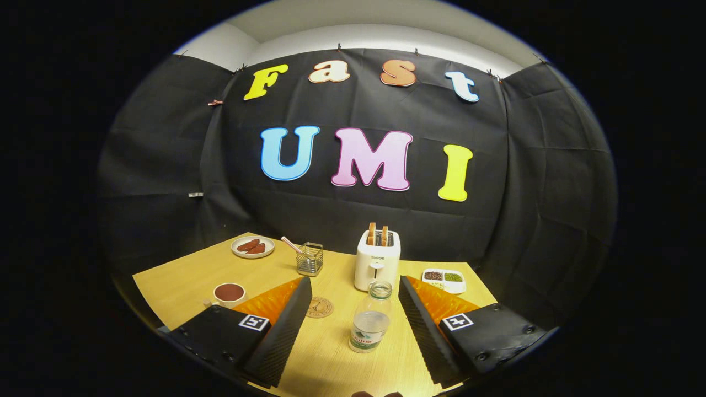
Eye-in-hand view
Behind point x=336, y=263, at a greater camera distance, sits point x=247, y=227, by 282 mm.
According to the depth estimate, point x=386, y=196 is 774 mm from the camera.
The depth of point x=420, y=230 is 780 mm.
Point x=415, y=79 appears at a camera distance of 693 mm.
